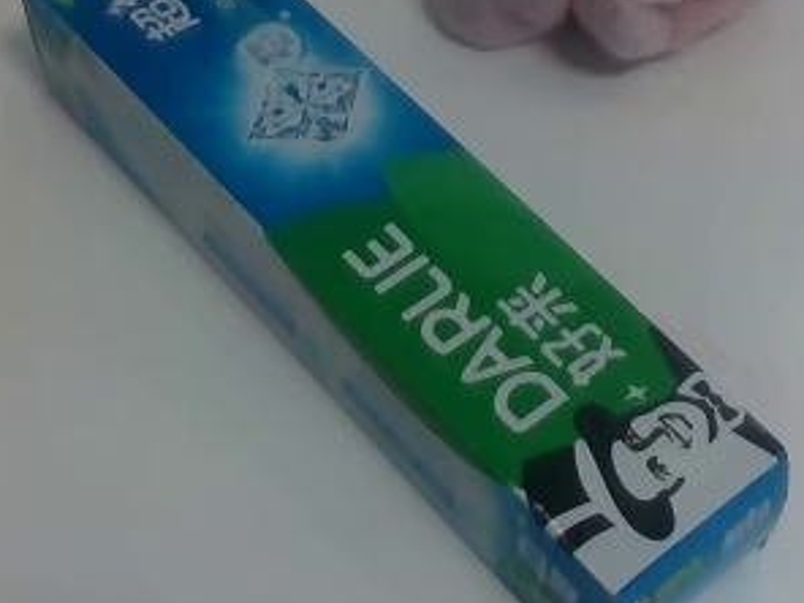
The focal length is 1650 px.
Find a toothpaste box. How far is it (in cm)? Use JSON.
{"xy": [577, 446], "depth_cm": 37.2}
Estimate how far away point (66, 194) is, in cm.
46.2
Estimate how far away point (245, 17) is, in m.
0.444
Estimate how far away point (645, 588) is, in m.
0.358
